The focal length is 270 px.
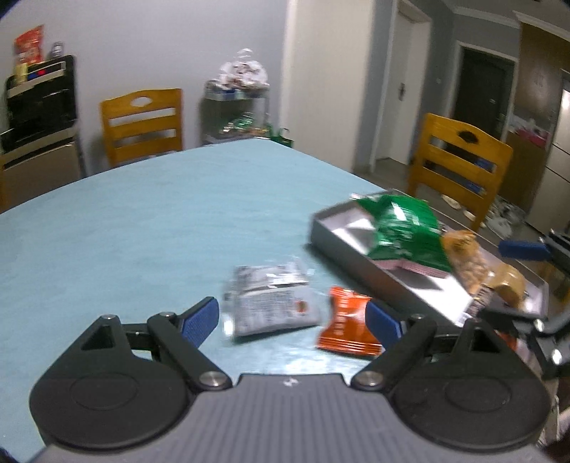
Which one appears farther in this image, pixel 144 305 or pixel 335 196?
pixel 335 196

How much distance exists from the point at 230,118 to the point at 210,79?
0.27 meters

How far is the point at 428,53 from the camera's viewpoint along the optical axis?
7.405 ft

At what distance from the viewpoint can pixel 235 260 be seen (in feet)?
0.99

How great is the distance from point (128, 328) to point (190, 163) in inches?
20.56

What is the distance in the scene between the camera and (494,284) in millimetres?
235

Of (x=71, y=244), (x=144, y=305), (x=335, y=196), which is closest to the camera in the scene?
(x=144, y=305)

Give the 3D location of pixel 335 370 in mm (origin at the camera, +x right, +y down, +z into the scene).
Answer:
(36, 107, 192)

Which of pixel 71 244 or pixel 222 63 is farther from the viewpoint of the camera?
pixel 222 63

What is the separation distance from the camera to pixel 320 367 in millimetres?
195

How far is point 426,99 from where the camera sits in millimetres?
2684

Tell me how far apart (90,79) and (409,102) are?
10.540 ft

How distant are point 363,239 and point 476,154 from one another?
0.90 m

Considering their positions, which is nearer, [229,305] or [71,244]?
[229,305]

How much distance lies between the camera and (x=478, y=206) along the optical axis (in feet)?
2.88

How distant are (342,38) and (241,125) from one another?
1340mm

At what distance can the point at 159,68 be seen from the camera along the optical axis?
105.1 cm

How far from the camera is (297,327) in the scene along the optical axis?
8.83 inches

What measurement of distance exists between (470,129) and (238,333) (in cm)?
112.7

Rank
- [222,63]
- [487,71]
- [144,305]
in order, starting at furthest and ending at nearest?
[487,71] → [222,63] → [144,305]

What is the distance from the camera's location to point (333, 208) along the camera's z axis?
1.094ft

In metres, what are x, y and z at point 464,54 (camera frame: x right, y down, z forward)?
(2.413, -2.536, 2.417)

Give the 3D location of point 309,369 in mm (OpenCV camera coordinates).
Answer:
(15, 105, 194)
